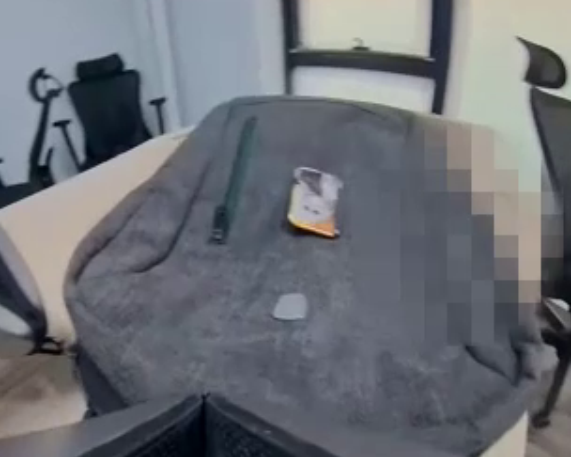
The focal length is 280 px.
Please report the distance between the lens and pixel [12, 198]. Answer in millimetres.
About 946 mm.
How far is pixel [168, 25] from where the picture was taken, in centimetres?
About 156.8 cm.
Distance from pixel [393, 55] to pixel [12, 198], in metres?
About 2.037 m.
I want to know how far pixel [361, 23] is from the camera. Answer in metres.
About 1.430 m.
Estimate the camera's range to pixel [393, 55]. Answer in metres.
About 1.397 m.
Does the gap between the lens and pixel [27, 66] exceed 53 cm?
Yes.
